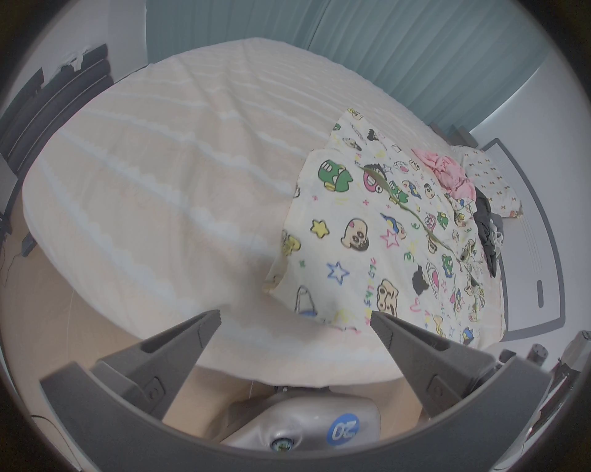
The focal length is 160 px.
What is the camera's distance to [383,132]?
36.9 cm

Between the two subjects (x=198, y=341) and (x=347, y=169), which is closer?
(x=198, y=341)

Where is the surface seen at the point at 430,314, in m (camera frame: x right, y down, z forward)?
(0.207, 0.120, 0.181)

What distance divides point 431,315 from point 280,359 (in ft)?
0.763

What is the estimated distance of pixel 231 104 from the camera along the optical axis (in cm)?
20.6

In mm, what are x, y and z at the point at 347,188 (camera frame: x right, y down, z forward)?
(71, -63, 203)

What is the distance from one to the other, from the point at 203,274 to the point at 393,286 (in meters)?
0.212

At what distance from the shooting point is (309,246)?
0.159 meters

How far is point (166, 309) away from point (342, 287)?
0.537 ft

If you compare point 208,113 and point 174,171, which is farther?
point 208,113

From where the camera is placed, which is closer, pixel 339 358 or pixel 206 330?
pixel 206 330

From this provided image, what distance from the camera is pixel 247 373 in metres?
0.111

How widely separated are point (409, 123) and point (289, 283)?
3.076ft

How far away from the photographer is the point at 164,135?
0.151 m

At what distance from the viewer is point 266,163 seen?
0.185 metres

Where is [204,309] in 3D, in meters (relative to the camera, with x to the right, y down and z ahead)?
(-0.074, 0.060, 0.112)

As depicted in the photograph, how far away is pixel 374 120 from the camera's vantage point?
38.5 cm

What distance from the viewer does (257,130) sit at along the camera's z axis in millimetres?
204

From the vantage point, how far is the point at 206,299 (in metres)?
0.115

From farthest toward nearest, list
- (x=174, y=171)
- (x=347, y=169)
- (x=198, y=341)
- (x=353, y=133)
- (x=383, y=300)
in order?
(x=353, y=133) > (x=347, y=169) > (x=383, y=300) > (x=174, y=171) > (x=198, y=341)

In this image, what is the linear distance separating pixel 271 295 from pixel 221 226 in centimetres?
7.8

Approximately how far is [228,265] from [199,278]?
2.7cm

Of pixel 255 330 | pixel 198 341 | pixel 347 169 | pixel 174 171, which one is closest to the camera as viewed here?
pixel 198 341
